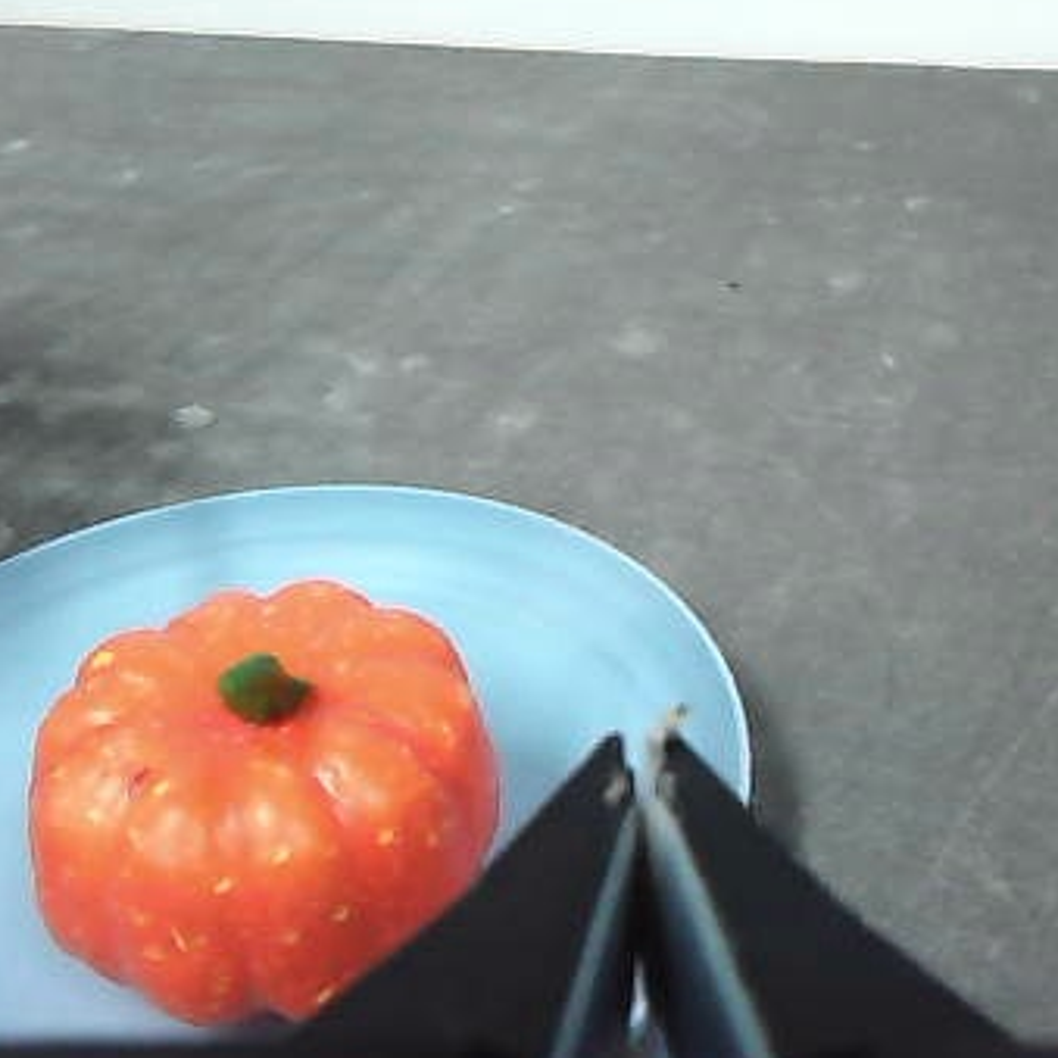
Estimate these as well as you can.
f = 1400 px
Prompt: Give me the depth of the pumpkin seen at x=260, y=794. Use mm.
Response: 224 mm

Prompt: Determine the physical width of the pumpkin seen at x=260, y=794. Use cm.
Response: 7.7 cm

